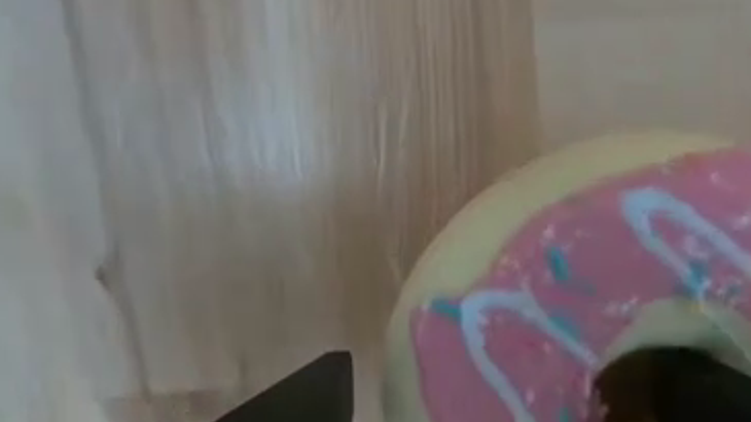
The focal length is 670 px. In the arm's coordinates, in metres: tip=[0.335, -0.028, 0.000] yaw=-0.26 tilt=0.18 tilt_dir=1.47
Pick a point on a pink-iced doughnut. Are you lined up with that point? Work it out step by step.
Pink-iced doughnut: at (515, 363)
Spot straight below the gripper: (514, 378)
Offset right in the picture ~ -0.001 m
Offset up in the picture ~ 0.008 m
Picture right, in the arm's axes = (cos(yaw), sin(yaw)) = (cos(-0.26), sin(-0.26)) = (0.966, -0.257)
Picture up, in the arm's axes = (-sin(yaw), cos(yaw)) = (0.257, 0.966)
Move = offset right * picture right + offset up * picture up = -0.001 * (0.966, -0.257) + 0.008 * (0.257, 0.966) = (0.001, 0.008) m
New position = tip + move = (0.335, -0.028) + (0.001, 0.008) = (0.336, -0.020) m
Length of the move = sqrt(0.001**2 + 0.008**2) = 0.008 m
Lined up (within 0.02 m)? 0.008 < 0.02, so yes
